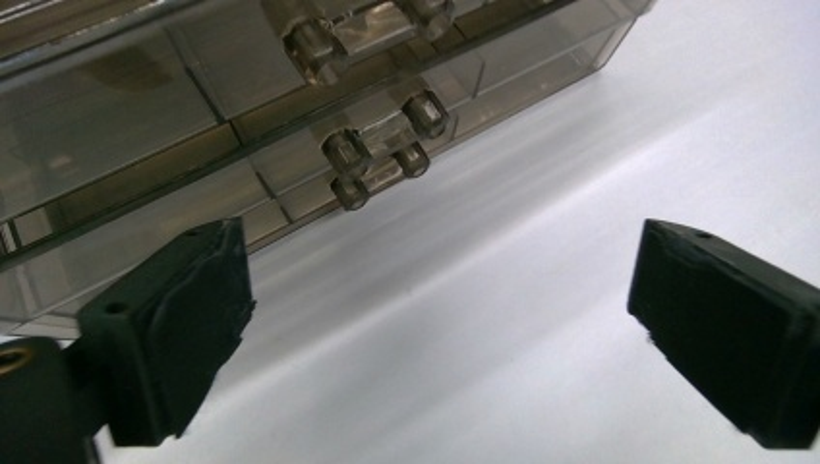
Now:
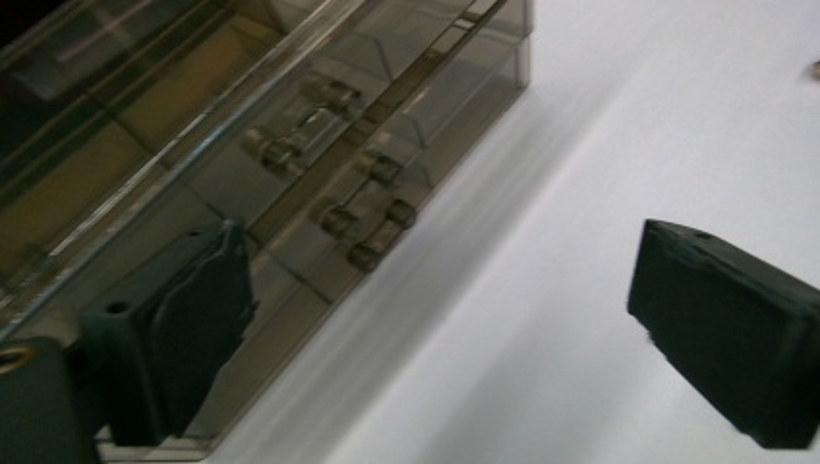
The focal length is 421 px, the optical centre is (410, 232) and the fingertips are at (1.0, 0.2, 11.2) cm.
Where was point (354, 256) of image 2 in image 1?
[339, 184]
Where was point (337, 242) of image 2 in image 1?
[330, 169]
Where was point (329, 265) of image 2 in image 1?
[308, 187]
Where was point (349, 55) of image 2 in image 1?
out of view
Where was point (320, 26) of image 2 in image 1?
out of view
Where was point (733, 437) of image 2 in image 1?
out of view
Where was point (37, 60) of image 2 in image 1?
out of view
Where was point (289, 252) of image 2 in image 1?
[272, 164]
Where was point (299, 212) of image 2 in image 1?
[304, 123]
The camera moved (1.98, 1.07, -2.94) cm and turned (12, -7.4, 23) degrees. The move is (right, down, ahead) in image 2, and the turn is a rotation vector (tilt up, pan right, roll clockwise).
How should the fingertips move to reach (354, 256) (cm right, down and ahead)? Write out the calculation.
Match in image 1: (339, 184)
Lens distortion: small
With the camera's turn undone = (339, 184) rotated by (-12, 7.4, -23) degrees = (397, 291)
Disparity in x = 397 − 354 = 43 px
Pixels from centre = 397 − 410 = -13 px
Depth = (focal length × move right − pixels from centre × move ahead) ÷ disparity = (421 × 1.98 − (-13) × (-2.94)) ÷ 43 = (833.58 − 38.22) ÷ 43 = 795.36 ÷ 43 = 18.5 cm
Right of the camera = (x − centre x) × depth ÷ focal length = (354 − 410) × 18.5 ÷ 421 = -2.5 cm
Down from the camera = (y − centre y) × depth ÷ focal length = (256 − 232) × 18.5 ÷ 421 = 1.1 cm
From the fingertips = (right, down, depth) − fingertips = (-2.5, 1.1, 18.5) − (1.0, 0.2, 11.2) = (-3.5, 0.9, 7.3) cm
If I closed now, would that point be between the fingertips? no
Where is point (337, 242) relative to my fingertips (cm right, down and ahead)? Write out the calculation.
Match in image 1: (330, 169)
Lens distortion: small
With the camera's turn undone = (330, 169) rotated by (-12, 7.4, -23) degrees = (384, 281)
Disparity in x = 384 − 337 = 47 px
Pixels from centre = 384 − 410 = -26 px
Depth = (focal length × move right − pixels from centre × move ahead) ÷ disparity = (421 × 1.98 − (-26) × (-2.94)) ÷ 47 = (833.58 − 76.44) ÷ 47 = 757.14 ÷ 47 = 16.1 cm
Right of the camera = (x − centre x) × depth ÷ focal length = (337 − 410) × 16.1 ÷ 421 = -2.8 cm
Down from the camera = (y − centre y) × depth ÷ focal length = (242 − 232) × 16.1 ÷ 421 = 0.4 cm
From the fingertips = (right, down, depth) − fingertips = (-2.8, 0.4, 16.1) − (1.0, 0.2, 11.2) = (-3.8, 0.2, 4.9) cm
If I closed now, would that point be between the fingertips? no
